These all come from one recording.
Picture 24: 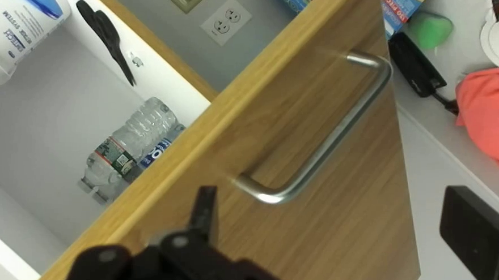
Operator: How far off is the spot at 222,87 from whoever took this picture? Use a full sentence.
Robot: The camera is separated from the spot at 222,87 by 927 mm.
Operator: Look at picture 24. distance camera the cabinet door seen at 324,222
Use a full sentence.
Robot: Measured from the camera, the cabinet door seen at 324,222 is 297 mm away.
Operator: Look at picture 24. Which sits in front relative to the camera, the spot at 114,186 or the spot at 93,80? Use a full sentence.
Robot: Out of the spot at 114,186 and the spot at 93,80, closest to the camera is the spot at 114,186.
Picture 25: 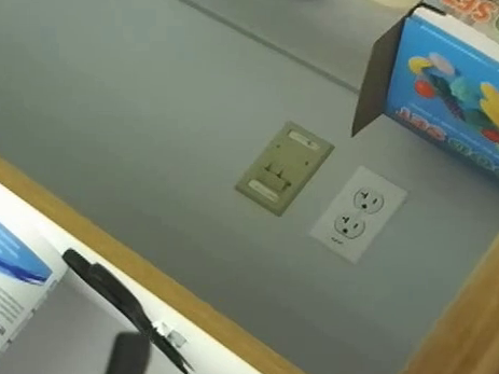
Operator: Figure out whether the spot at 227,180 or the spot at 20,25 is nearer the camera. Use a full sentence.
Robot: The spot at 20,25 and the spot at 227,180 differ in depth, and the closer of them is the spot at 227,180.
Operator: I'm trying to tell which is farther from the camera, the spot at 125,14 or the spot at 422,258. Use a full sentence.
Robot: Checking the spot at 125,14 against the spot at 422,258, the farther from the camera turns out to be the spot at 125,14.
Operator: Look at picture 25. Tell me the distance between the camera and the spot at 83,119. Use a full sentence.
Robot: The spot at 83,119 has a depth from the camera of 1061 mm.
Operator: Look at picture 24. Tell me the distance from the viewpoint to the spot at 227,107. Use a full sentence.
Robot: The range from the camera to the spot at 227,107 is 199 mm.
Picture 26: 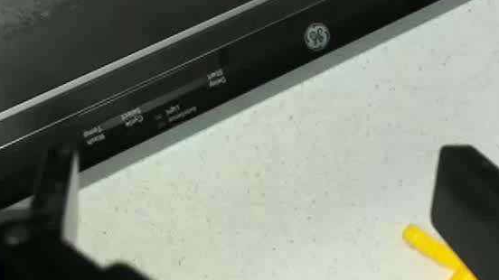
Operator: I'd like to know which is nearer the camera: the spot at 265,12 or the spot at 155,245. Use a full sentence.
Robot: In this photo, of the spot at 265,12 and the spot at 155,245, the one closer to the camera is the spot at 155,245.
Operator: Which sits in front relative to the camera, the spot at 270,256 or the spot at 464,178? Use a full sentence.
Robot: The spot at 270,256 and the spot at 464,178 differ in depth, and the closer of them is the spot at 464,178.
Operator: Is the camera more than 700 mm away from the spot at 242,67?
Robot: no
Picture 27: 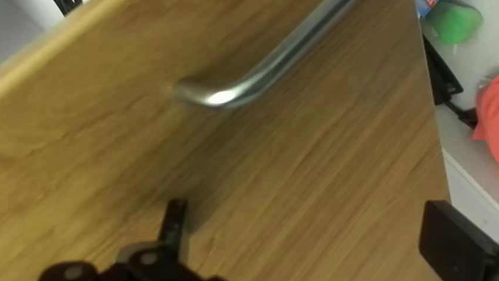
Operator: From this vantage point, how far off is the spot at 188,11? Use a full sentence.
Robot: The spot at 188,11 lies at roughly 133 mm from the camera.
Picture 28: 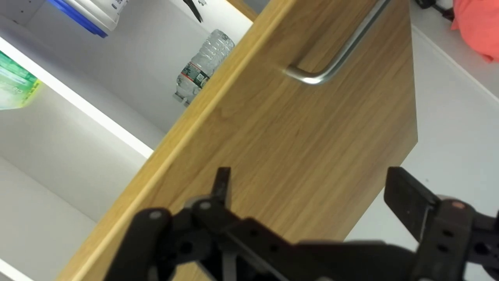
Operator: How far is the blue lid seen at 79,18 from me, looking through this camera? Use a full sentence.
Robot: The depth of the blue lid seen at 79,18 is 565 mm.
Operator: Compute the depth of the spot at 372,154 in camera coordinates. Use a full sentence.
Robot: From the viewpoint of this photo, the spot at 372,154 is 389 mm away.
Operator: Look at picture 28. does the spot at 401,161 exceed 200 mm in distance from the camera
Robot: yes
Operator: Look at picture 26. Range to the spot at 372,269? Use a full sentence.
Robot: Seen from the camera, the spot at 372,269 lies at a depth of 504 mm.
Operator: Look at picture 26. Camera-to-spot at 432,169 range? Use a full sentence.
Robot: The camera is separated from the spot at 432,169 by 505 mm.
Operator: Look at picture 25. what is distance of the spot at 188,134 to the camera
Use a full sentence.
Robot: The distance from the camera to the spot at 188,134 comes out to 1027 mm.
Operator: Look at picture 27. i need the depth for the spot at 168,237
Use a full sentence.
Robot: Along the camera's viewing axis, the spot at 168,237 is 125 mm out.
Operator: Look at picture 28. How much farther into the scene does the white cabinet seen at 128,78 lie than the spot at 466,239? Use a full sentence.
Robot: The white cabinet seen at 128,78 is more remote from the camera than the spot at 466,239 by 710 mm.
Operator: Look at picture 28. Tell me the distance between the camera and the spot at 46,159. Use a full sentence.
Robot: From where the picture was taken, the spot at 46,159 is about 792 mm away.
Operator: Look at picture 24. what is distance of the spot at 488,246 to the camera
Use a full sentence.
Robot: By my estimate, the spot at 488,246 is 128 mm from the camera.
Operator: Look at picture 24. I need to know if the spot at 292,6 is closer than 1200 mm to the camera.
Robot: yes
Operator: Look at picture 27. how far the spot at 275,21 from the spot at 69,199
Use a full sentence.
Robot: Between the spot at 275,21 and the spot at 69,199, the distance is 91 mm.
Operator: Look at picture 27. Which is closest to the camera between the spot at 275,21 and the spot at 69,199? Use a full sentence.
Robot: Looking at the spot at 275,21 and the spot at 69,199, what sits nearer the lens is the spot at 69,199.
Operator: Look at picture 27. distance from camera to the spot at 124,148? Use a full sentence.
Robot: Seen from the camera, the spot at 124,148 lies at a depth of 134 mm.
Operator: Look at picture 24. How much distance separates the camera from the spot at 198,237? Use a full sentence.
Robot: Along the camera's viewing axis, the spot at 198,237 is 118 mm out.
